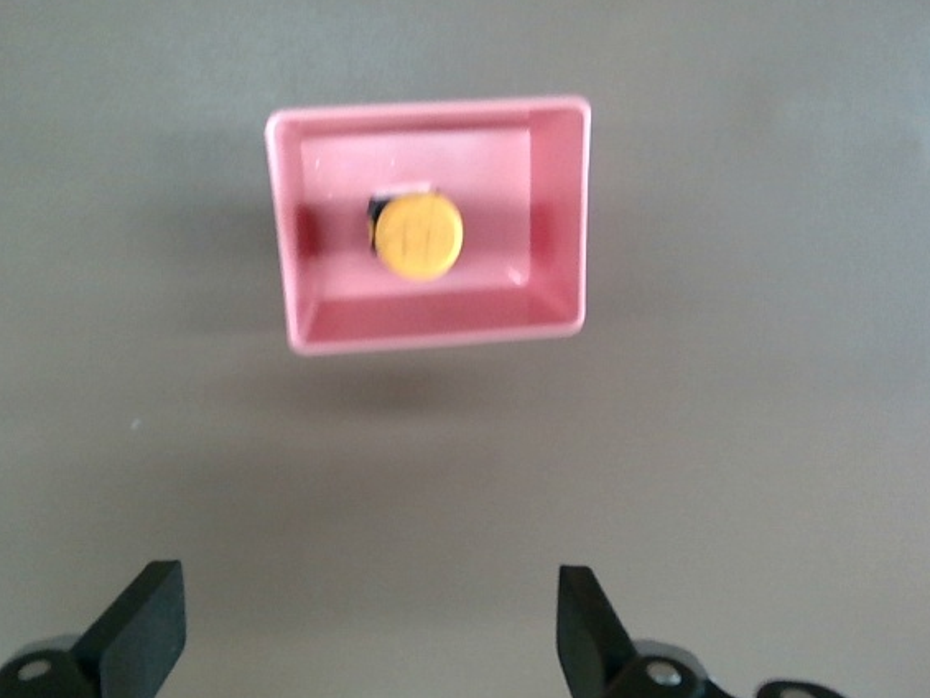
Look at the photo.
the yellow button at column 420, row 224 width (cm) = 3.8
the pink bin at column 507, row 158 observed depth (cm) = 35.0
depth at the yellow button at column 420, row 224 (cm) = 27.5
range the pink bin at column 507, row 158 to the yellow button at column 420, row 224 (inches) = 4.1
